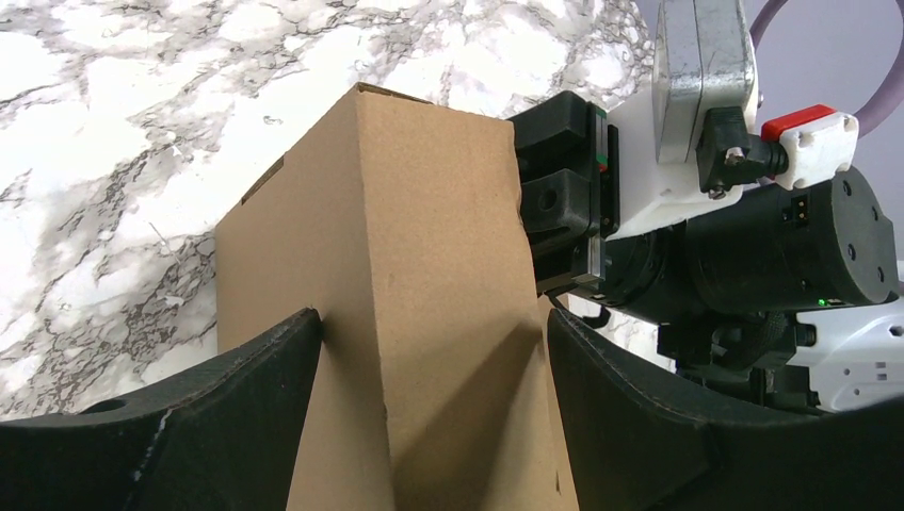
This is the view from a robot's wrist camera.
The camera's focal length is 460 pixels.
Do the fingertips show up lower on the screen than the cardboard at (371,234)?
Yes.
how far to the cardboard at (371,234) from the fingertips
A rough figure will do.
Roughly 4 cm.
